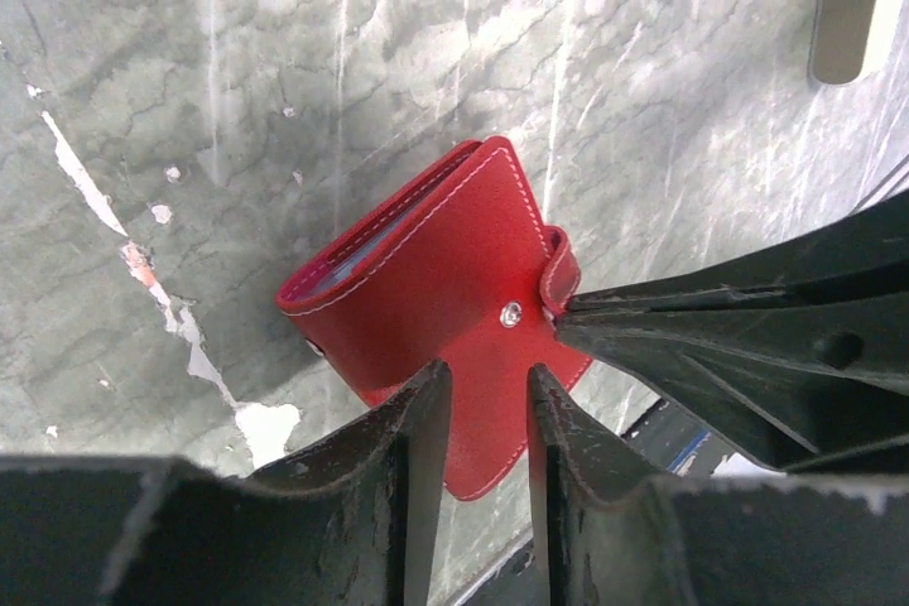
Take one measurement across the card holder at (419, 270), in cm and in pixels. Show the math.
Real size ≈ 8.2 cm
Edge pixels: (367, 403), (566, 233)
Size in pixels = √((566 - 367)² + (403 - 233)²) = 262 px
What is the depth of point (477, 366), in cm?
17.1
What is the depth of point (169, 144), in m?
0.113
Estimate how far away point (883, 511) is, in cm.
3.3
